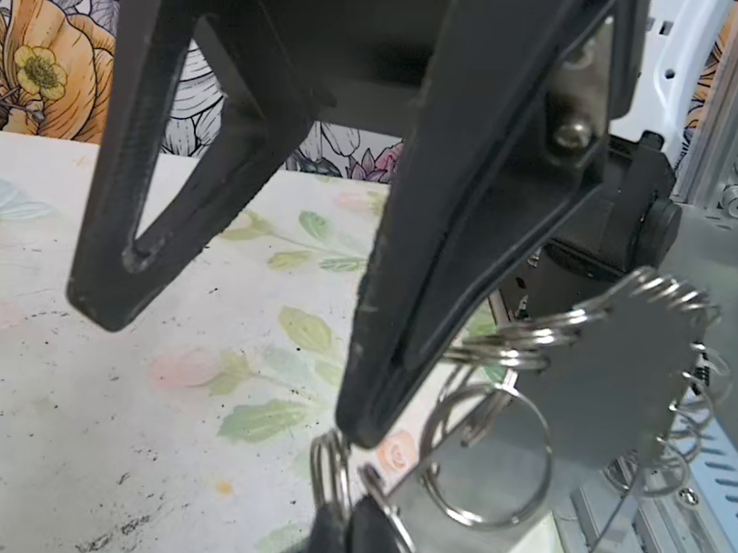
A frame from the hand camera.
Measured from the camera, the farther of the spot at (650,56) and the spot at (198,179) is the spot at (650,56).
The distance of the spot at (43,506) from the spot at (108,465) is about 3.2 centimetres.
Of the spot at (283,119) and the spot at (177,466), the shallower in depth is the spot at (283,119).
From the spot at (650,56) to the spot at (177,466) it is 34.1 centimetres.
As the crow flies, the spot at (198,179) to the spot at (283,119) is 2.7 centimetres.
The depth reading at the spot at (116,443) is 33.2 centimetres.
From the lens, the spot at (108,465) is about 32.0 centimetres away.
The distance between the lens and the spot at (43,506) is 29.8 centimetres.
